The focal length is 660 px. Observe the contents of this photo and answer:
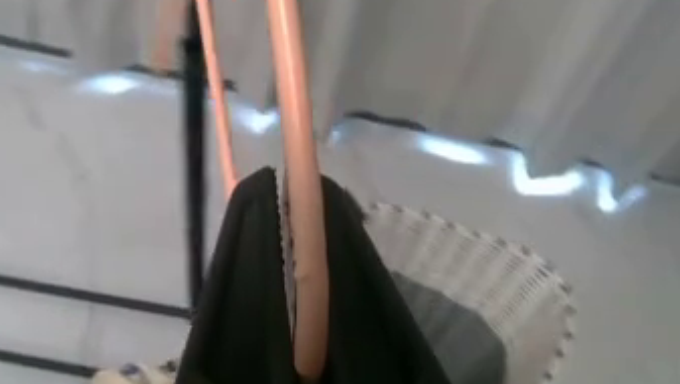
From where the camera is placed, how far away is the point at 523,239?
1.45m

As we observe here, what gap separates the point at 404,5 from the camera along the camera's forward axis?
1.27 metres

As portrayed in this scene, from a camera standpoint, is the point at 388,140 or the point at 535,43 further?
the point at 388,140

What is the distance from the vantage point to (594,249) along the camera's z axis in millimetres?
1464

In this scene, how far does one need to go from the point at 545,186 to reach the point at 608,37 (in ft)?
1.28

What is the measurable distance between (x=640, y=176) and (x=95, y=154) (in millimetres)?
1147

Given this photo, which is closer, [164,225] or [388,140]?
[164,225]

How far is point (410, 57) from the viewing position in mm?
1387

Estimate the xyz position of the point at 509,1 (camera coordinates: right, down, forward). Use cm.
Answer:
(30.0, -34.5, 126.2)

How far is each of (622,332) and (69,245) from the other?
3.571ft

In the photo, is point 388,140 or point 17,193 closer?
point 17,193

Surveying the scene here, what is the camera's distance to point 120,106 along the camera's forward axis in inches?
57.09

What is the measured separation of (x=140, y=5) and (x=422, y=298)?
0.88m

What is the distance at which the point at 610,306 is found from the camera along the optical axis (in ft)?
4.56

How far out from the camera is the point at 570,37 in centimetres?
128.5

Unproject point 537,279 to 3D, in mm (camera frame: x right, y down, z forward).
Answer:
(246, 113, 885)

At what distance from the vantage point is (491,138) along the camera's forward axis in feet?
5.03

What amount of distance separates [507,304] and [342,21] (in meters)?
0.60

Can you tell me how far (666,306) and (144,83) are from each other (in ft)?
3.93

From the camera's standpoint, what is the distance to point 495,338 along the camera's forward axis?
0.96 m

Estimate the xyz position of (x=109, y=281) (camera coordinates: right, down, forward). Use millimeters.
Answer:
(-440, 173, 1204)
